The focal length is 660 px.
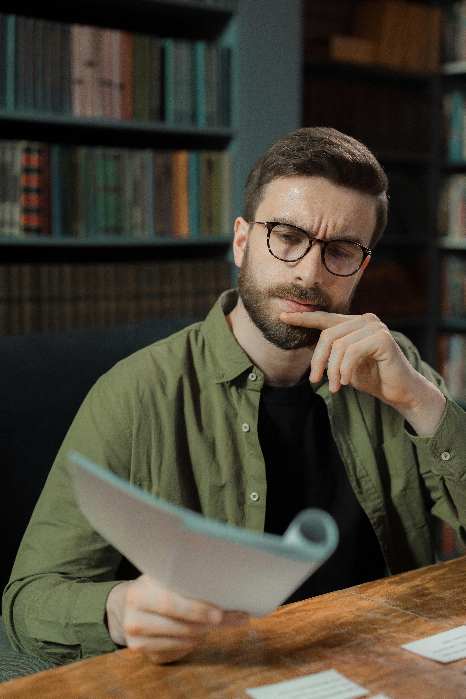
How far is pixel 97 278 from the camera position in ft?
7.53

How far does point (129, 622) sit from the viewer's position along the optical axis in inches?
25.4

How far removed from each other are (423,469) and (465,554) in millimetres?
2043

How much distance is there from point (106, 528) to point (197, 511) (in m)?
0.56

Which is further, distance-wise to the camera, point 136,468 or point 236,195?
point 236,195

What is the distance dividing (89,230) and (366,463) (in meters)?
1.40

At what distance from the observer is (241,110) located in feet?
7.95

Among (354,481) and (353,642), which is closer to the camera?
(353,642)

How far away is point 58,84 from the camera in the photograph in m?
2.13

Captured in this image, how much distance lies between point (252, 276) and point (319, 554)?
30.3 inches

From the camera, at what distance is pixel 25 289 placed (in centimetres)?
218

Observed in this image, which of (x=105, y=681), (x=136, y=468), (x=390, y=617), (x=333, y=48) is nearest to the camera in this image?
(x=105, y=681)

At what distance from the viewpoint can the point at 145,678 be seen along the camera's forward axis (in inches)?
24.8

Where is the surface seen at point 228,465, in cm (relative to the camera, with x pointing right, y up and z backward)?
(-1, -20, -112)

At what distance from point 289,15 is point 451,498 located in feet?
6.48

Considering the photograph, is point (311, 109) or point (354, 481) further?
point (311, 109)

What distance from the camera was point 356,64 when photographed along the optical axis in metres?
2.78

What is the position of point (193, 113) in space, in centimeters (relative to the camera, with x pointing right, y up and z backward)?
(-14, 85, -239)

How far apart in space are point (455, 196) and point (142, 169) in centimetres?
151

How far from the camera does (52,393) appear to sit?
1236 millimetres

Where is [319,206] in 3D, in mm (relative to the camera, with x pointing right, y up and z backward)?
(147, 244, -1126)

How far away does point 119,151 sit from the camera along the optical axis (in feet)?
7.44

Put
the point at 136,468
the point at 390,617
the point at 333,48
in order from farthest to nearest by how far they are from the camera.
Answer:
the point at 333,48
the point at 136,468
the point at 390,617
